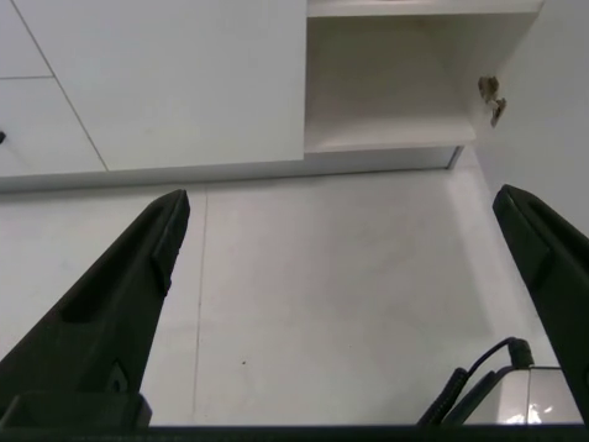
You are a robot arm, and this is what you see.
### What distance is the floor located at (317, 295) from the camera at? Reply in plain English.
The floor located at (317, 295) has a depth from the camera of 77.4 centimetres.

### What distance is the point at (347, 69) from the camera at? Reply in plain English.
The point at (347, 69) has a depth from the camera of 100.9 centimetres.

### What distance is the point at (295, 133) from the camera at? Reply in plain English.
The point at (295, 133) has a depth from the camera of 78.6 centimetres.

